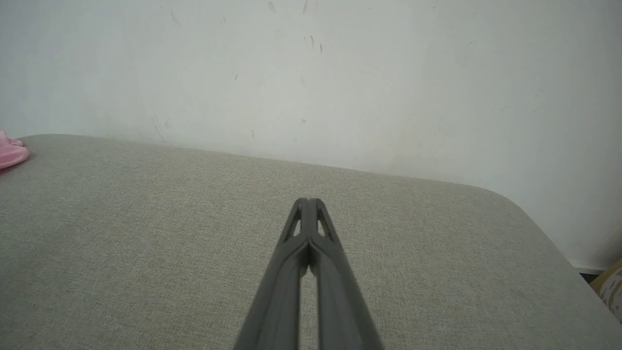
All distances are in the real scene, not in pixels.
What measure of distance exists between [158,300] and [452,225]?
37.2 cm

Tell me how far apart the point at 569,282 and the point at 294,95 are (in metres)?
0.529

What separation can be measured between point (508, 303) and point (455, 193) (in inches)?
8.65

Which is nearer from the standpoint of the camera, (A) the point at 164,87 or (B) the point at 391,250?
(B) the point at 391,250

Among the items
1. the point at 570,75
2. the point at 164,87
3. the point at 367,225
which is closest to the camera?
the point at 367,225

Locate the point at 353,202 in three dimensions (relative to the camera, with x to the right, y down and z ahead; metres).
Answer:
(0.068, 0.045, 0.367)

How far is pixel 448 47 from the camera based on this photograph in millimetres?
431

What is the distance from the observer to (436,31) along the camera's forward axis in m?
0.420

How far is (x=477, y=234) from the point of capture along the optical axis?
1.095 feet

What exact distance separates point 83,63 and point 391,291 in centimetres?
80.0

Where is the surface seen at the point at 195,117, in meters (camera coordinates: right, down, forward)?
(-0.281, -0.138, 0.596)

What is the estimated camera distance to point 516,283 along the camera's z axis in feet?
0.871

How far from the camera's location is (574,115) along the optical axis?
0.457 m

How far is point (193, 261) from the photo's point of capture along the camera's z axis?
253 millimetres

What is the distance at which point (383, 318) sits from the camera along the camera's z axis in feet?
0.734

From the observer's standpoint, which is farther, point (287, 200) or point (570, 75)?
point (570, 75)

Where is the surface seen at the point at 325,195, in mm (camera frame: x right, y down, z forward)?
(26, 35, 376)

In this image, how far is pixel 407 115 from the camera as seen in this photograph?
514 mm

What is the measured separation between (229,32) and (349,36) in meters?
0.235

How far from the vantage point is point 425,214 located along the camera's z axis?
0.360 meters

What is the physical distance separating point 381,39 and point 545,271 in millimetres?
434

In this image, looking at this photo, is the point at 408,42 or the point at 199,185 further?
the point at 408,42

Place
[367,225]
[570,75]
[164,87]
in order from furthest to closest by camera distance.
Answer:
[164,87] → [570,75] → [367,225]
